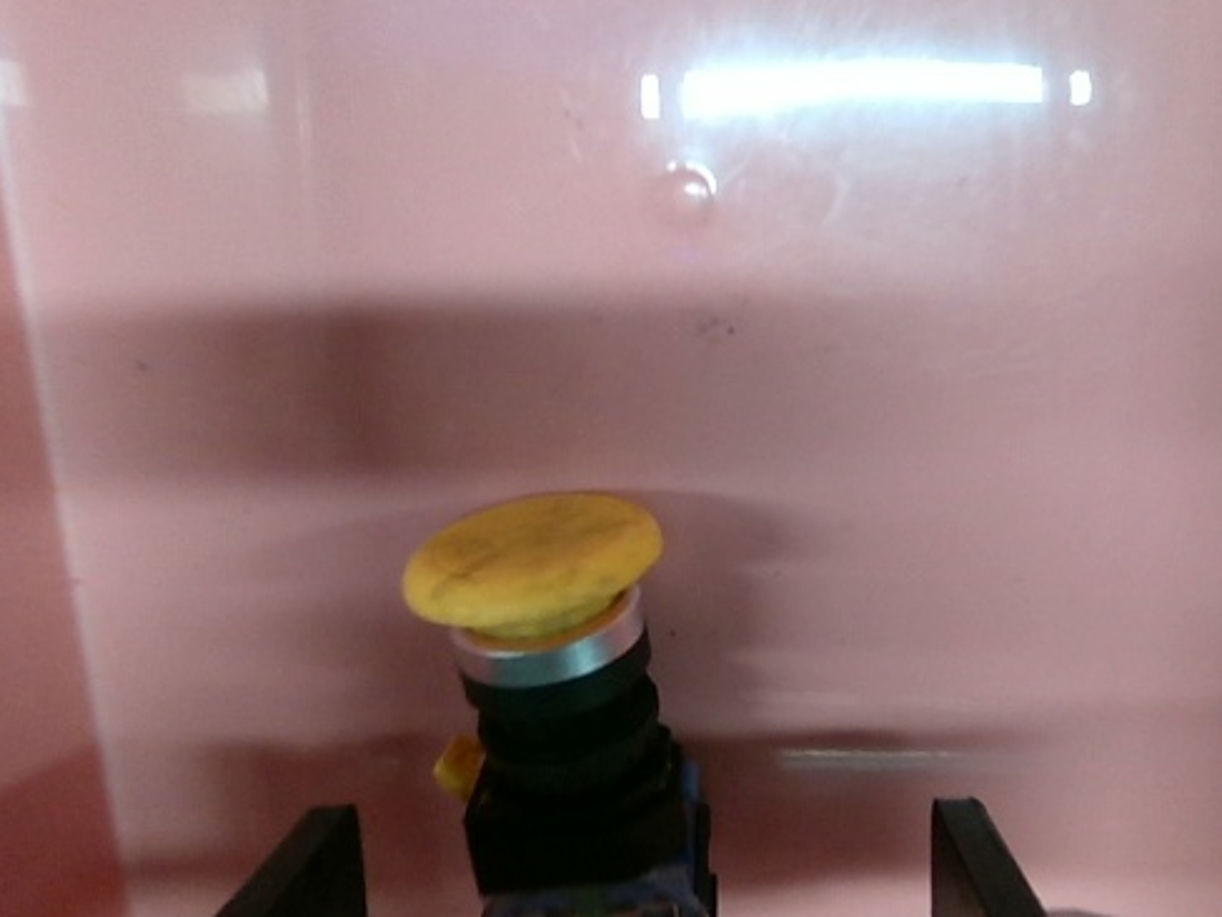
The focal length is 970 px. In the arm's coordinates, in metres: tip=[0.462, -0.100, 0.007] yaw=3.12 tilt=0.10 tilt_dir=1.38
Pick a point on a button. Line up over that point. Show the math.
Button: at (562, 740)
Where the gripper would land: (647, 820)
Error right in the image ~ -0.010 m
Error up in the image ~ 0.023 m
Image right, in the arm's axes = (cos(yaw), sin(yaw)) = (cos(3.12), sin(3.12)) = (-1.000, 0.022)
Image up, in the arm's axes = (-sin(yaw), cos(yaw)) = (-0.022, -1.000)
Move = error right * image right + error up * image up = -0.010 * (-1.000, 0.022) + 0.023 * (-0.022, -1.000) = (0.009, -0.023) m
Goal = tip + move = (0.462, -0.100) + (0.009, -0.023) = (0.471, -0.123) m
Distance to move = sqrt(0.009**2 + (-0.023)**2) = 0.025 m
Lined up before the move (within 0.02 m)? 0.025 >= 0.02, so no
